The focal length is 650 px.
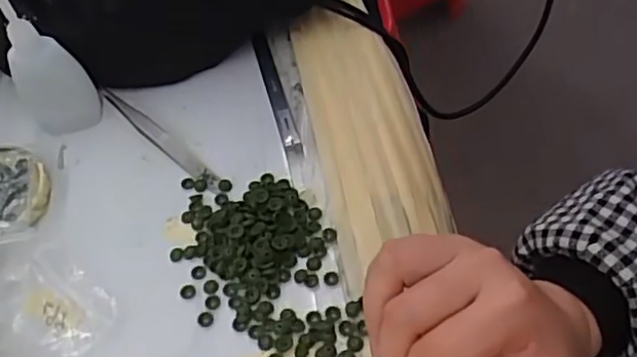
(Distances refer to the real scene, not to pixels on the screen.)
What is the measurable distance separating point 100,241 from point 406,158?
18.2cm

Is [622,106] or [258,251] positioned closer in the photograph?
[258,251]

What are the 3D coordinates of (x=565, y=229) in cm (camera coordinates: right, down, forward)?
(13.0, 2.7, 34.3)

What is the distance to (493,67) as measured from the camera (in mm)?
1752

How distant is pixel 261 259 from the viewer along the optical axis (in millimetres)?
344

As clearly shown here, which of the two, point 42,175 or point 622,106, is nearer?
point 42,175

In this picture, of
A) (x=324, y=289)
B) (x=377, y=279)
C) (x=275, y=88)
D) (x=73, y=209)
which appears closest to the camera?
(x=377, y=279)

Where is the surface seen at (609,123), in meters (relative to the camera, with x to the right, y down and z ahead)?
(0.799, -0.151, 1.780)

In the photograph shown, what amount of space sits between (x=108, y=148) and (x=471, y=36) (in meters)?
1.427

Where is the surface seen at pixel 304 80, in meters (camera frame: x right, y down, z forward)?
(-0.009, -0.066, 0.437)

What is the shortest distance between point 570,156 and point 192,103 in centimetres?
158.8

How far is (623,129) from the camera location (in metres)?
1.801

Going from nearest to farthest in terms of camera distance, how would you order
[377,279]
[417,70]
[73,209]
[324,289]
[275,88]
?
[377,279] < [324,289] < [73,209] < [275,88] < [417,70]

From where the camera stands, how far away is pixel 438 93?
174.2 centimetres

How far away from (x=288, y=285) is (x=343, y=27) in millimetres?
202

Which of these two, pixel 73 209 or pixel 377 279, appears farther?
pixel 73 209

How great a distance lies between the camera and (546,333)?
26.9cm

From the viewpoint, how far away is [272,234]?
1.156 ft

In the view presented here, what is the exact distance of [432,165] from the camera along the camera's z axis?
1.282 feet

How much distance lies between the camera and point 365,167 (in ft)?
1.248

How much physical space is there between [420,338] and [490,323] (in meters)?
0.029

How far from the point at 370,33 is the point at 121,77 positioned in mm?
176

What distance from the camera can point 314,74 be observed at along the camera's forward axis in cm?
43.8
